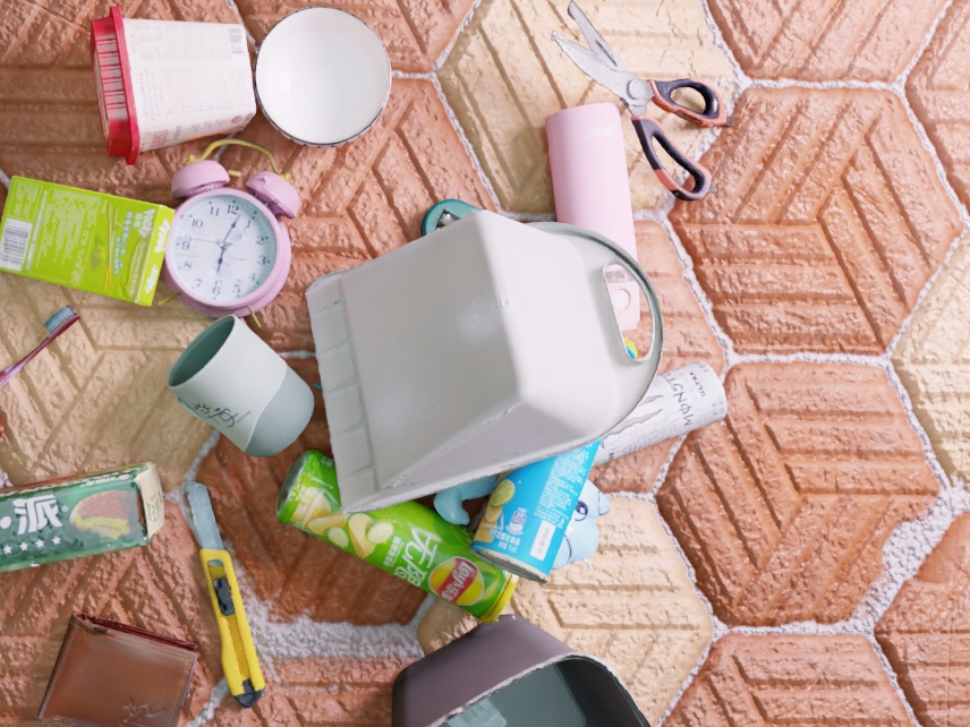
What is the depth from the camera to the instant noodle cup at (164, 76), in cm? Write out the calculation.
Edge pixels: (96, 85), (253, 85)
Real span across the line of sight ≈ 13.3 cm
Apparent span = 253 - 96 = 157 px
Focal length ≈ 1040 px
Distance = focal length × real span / apparent span = 1040 × 13.3 / 157 = 88.1 cm
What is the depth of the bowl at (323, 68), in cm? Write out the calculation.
Edge pixels: (323, 7), (323, 147)
Real span across the line of sight ≈ 12.2 cm
Apparent span = 147 - 7 = 140 px
Distance = focal length × real span / apparent span = 1040 × 12.2 / 140 = 90.6 cm
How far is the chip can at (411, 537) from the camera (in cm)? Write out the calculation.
Edge pixels: (284, 480), (512, 595)
Real span across the line of sight ≈ 22.6 cm
Apparent span = √((512 - 284)² + (595 - 480)²) = 255 px
Distance = focal length × real span / apparent span = 1040 × 22.6 / 255 = 92.2 cm
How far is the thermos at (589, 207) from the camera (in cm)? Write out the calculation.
Edge pixels: (599, 102), (625, 331)
Real span across the line of sight ≈ 20.4 cm
Apparent span = √((625 - 599)² + (331 - 102)²) = 230 px
Distance = focal length × real span / apparent span = 1040 × 20.4 / 230 = 92.2 cm
